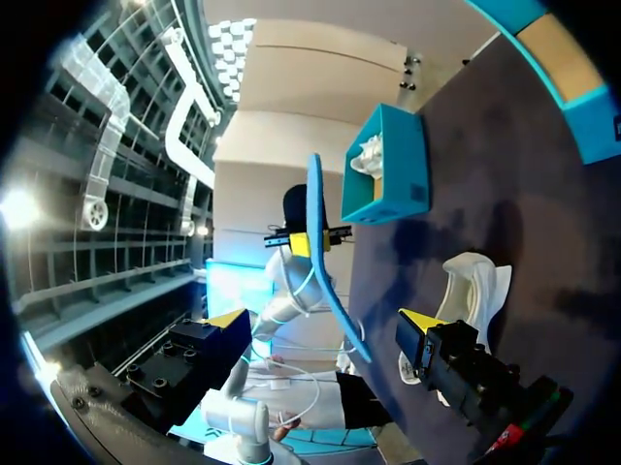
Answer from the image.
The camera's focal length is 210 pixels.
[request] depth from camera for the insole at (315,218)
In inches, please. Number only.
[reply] 7.7
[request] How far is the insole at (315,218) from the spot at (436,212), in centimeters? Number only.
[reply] 38.0
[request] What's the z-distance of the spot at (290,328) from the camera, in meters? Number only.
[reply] 2.188
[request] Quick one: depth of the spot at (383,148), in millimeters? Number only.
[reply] 452
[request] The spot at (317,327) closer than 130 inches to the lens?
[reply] Yes
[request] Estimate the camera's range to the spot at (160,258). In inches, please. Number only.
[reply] 190.5
